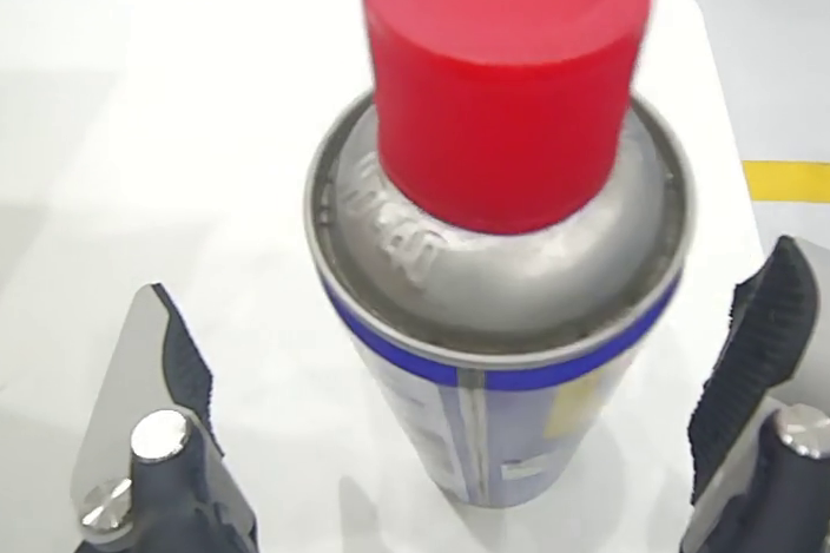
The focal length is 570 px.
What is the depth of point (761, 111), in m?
1.162
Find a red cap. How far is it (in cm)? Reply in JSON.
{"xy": [507, 7], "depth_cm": 5.7}
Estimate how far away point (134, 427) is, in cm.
8.4
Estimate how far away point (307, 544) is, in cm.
20.4
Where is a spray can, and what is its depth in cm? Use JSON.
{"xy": [501, 215], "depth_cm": 7.0}
